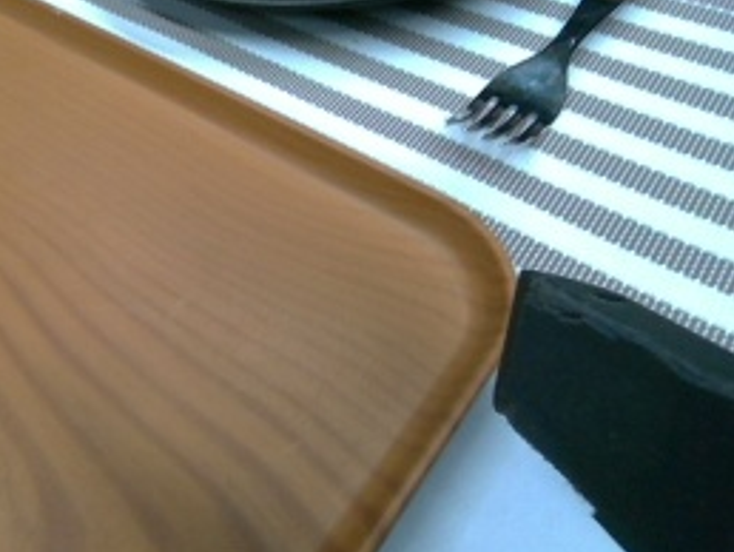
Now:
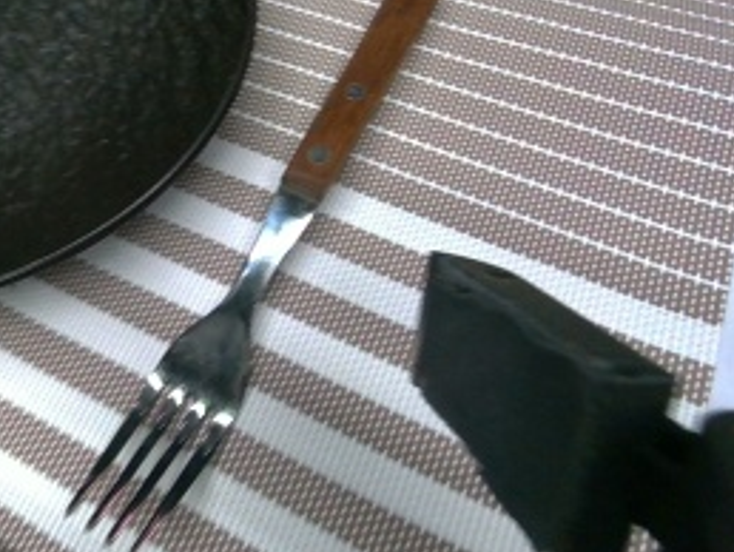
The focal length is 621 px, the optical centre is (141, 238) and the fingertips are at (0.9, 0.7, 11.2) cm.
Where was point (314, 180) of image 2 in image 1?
out of view
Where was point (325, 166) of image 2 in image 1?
out of view
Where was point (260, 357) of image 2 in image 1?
[570, 93]
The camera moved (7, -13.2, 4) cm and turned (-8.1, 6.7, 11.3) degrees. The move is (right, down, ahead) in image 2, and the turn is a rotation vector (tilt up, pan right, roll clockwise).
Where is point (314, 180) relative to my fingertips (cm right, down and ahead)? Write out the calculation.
In image 1: out of view, so can't triangulate
Depth: about 17.5 cm
Right of the camera = (x - centre x) * depth / focal length = (314 - 141) * 17.5 / 621 = 4.9 cm
Down from the camera = (y - centre y) * depth / focal length = (180 - 238) * 17.5 / 621 = -1.6 cm
From the fingertips = (right, down, depth) - fingertips = (4.9, -1.6, 17.5) - (0.9, 0.7, 11.2) = (4.0, -2.3, 6.3) cm
Is that point where the fingertips would close? no
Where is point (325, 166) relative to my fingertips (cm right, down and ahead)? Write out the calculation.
In image 1: out of view, so can't triangulate
Depth: about 17.6 cm
Right of the camera = (x - centre x) * depth / focal length = (325 - 141) * 17.6 / 621 = 5.2 cm
Down from the camera = (y - centre y) * depth / focal length = (166 - 238) * 17.6 / 621 = -2.0 cm
From the fingertips = (right, down, depth) - fingertips = (5.2, -2.0, 17.6) - (0.9, 0.7, 11.2) = (4.3, -2.7, 6.4) cm
Is that point where the fingertips would close? no
